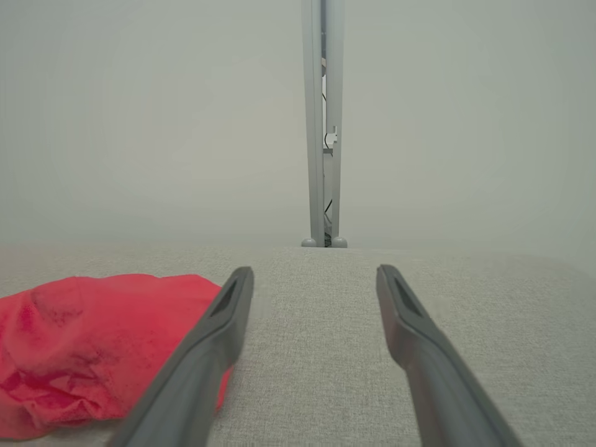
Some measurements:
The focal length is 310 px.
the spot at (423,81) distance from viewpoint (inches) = 24.1
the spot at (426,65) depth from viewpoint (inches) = 23.7
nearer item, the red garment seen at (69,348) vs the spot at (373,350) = red garment seen at (69,348)
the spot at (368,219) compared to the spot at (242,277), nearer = spot at (242,277)
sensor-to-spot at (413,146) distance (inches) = 26.0
